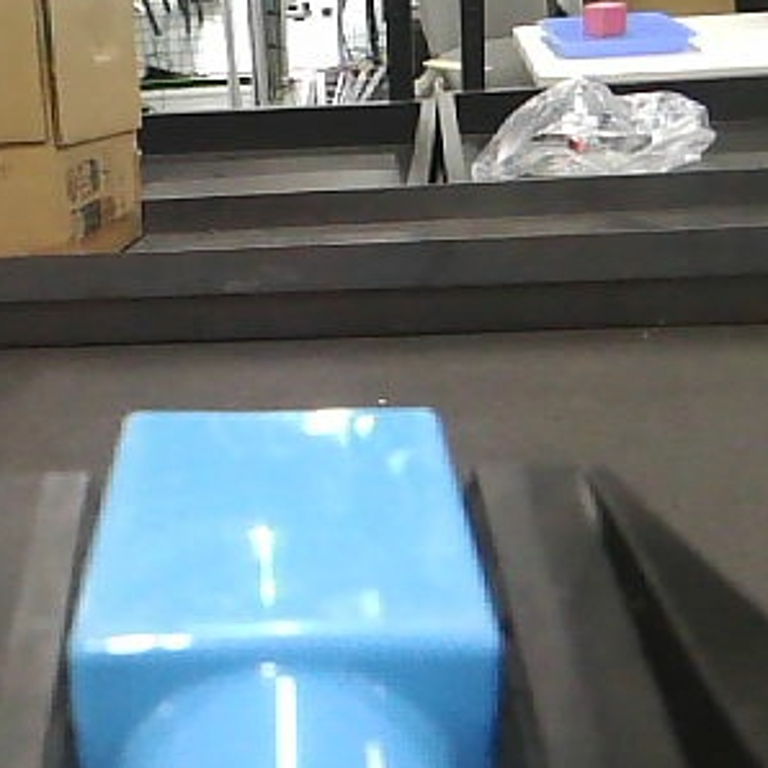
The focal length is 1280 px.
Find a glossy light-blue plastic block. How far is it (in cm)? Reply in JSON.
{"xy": [282, 581], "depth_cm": 8.7}
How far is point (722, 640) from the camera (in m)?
0.085
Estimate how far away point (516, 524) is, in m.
0.097
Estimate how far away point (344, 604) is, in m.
0.085
